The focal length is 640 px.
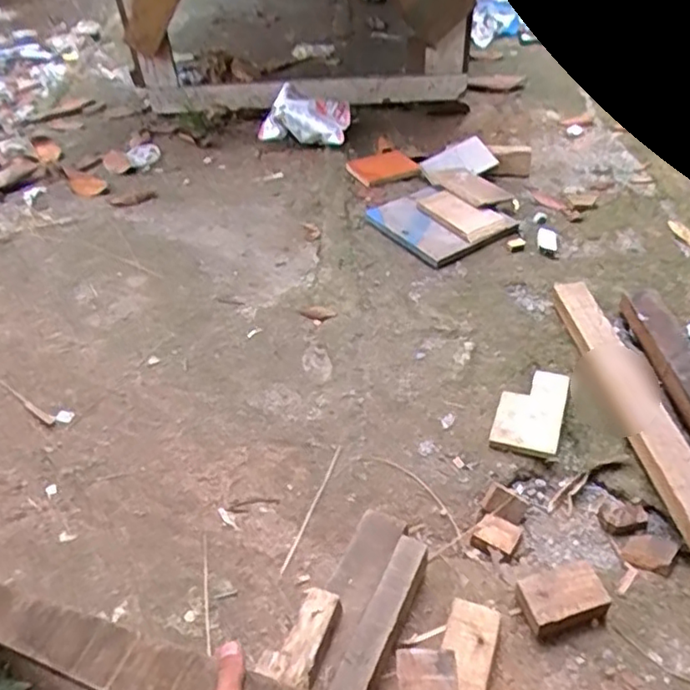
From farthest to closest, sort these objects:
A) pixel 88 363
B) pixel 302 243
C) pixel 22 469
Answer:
pixel 302 243 → pixel 88 363 → pixel 22 469

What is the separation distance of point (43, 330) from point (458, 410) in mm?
826

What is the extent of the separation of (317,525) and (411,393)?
0.973ft

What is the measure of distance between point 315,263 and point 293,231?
5.07 inches

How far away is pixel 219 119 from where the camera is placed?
2011mm

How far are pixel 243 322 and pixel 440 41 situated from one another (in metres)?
1.191

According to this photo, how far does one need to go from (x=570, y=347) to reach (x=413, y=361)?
28.8 cm

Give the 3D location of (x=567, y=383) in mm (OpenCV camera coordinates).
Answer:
(378, 66, 1093)

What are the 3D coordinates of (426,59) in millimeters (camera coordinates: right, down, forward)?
(248, -868, 1960)

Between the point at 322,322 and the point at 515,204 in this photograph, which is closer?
the point at 322,322

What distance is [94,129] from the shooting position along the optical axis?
7.129 ft

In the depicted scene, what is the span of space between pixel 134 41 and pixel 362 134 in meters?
0.845

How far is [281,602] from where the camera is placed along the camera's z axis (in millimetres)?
838

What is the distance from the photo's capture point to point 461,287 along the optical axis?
1311 millimetres

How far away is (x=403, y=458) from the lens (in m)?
0.997

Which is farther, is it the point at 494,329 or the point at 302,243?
the point at 302,243

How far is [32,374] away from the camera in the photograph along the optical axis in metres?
1.183

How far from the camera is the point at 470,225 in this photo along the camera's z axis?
142.0cm

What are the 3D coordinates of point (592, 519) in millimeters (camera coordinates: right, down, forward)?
(361, 254, 938)

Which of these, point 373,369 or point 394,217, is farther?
point 394,217

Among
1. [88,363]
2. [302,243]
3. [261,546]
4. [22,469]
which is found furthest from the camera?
[302,243]

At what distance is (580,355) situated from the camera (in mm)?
1150

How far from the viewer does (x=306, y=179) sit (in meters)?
1.755
